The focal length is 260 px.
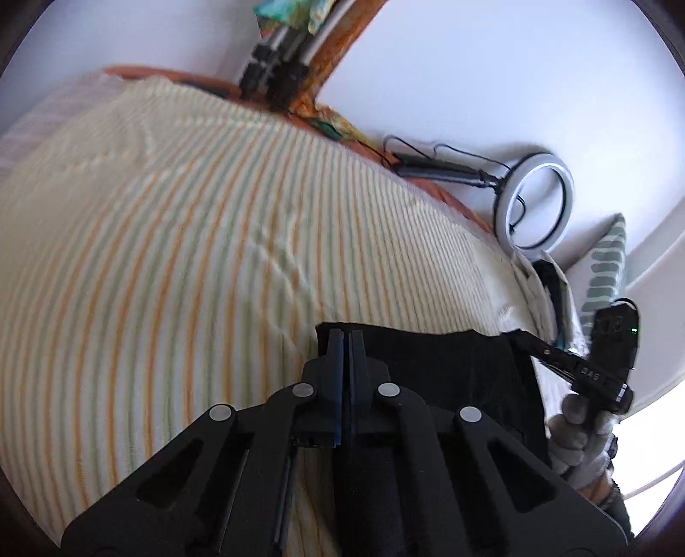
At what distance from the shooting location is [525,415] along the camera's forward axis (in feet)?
0.591

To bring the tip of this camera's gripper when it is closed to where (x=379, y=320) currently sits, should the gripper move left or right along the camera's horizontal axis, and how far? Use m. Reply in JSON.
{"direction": "right", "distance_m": 0.024}

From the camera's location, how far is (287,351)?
126 millimetres

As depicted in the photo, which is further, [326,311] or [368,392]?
[326,311]

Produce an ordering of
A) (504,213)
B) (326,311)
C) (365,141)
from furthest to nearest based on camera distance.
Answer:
(504,213), (365,141), (326,311)

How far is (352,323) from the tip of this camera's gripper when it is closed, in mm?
25

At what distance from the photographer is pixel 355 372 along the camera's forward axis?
87mm

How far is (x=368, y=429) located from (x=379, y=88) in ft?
1.265

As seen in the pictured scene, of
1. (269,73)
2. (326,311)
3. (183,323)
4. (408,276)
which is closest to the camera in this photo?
(183,323)

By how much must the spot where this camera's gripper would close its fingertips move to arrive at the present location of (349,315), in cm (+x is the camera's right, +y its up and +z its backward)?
(0.4, 0.8, -3.1)

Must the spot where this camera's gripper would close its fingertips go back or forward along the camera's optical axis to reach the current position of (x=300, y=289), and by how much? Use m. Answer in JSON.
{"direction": "forward", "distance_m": 0.021}

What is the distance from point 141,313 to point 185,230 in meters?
0.055

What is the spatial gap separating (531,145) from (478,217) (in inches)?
7.70

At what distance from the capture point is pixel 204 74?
24.9 centimetres

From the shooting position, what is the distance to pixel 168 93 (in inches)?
7.04

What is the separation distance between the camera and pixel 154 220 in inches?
4.76

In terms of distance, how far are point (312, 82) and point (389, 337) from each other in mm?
292

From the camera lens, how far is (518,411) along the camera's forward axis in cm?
17.9

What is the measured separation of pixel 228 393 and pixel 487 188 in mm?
523

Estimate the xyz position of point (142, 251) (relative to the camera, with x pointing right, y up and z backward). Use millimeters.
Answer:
(-105, 11, -108)

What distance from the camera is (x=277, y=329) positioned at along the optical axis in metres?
0.130

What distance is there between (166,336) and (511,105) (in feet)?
1.690

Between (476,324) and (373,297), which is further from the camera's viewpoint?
(476,324)

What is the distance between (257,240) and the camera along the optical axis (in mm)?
154

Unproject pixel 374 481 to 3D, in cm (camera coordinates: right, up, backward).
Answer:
(1.5, -10.0, -9.6)

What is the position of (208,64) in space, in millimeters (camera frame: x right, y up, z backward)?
(-183, 280, -239)
